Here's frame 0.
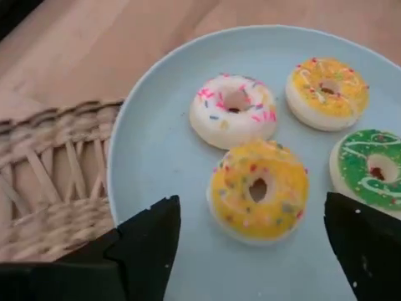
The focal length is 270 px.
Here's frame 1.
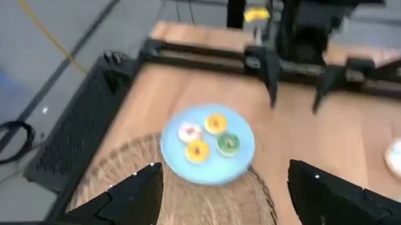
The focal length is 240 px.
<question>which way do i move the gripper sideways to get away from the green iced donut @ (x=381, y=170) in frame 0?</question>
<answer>left</answer>
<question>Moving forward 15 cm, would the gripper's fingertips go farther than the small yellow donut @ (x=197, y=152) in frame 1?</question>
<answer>no</answer>
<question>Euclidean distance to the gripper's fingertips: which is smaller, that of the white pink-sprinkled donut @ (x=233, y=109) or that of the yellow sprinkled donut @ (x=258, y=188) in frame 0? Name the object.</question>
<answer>the yellow sprinkled donut</answer>
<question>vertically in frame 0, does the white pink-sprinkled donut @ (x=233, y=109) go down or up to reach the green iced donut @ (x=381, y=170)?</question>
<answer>down</answer>
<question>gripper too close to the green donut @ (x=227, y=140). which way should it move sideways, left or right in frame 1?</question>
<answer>left</answer>
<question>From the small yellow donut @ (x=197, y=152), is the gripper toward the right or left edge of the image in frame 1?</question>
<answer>right</answer>
